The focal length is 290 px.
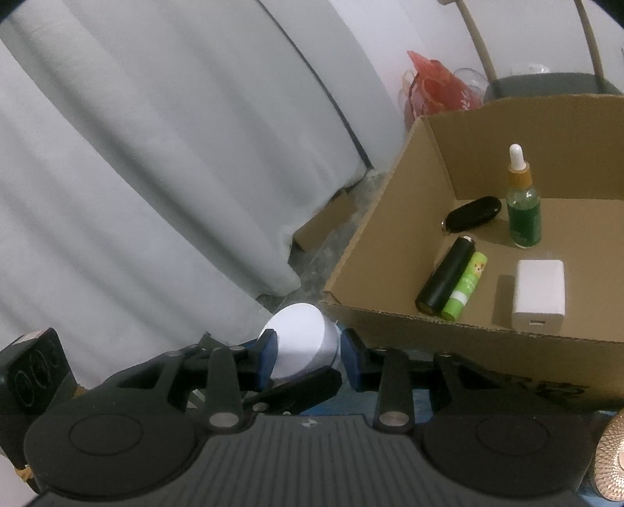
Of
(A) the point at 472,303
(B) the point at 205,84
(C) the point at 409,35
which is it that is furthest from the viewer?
(C) the point at 409,35

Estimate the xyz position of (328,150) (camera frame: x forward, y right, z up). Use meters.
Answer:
(1.238, 0.085, 0.525)

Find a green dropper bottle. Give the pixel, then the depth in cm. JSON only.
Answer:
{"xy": [523, 206], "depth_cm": 18.5}

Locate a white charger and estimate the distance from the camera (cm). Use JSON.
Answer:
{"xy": [540, 294], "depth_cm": 16.0}

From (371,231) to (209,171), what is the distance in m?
0.798

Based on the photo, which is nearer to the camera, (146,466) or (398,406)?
(146,466)

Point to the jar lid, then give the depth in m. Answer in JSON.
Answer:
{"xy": [298, 339], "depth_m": 0.148}

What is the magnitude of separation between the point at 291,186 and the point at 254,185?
0.169 meters

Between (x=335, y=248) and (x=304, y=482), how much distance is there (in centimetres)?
114.4

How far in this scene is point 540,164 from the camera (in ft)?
0.662

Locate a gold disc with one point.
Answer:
(610, 460)

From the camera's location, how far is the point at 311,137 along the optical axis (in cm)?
117.2

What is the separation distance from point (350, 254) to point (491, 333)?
0.099 m

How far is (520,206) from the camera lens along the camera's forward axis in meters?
0.185

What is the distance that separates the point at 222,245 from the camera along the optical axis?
3.212 feet

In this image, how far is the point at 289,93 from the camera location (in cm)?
105.8

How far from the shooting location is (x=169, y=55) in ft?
2.450

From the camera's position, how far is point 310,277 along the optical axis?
1.144 metres

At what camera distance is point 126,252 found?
2.433 ft

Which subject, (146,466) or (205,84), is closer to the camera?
(146,466)

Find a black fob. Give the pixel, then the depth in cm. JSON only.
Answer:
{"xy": [474, 213], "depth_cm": 25.9}

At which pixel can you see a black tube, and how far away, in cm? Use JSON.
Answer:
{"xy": [446, 277], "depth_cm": 22.9}

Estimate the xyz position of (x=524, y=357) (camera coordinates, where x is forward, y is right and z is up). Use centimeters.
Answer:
(10.2, 9.8, -4.1)
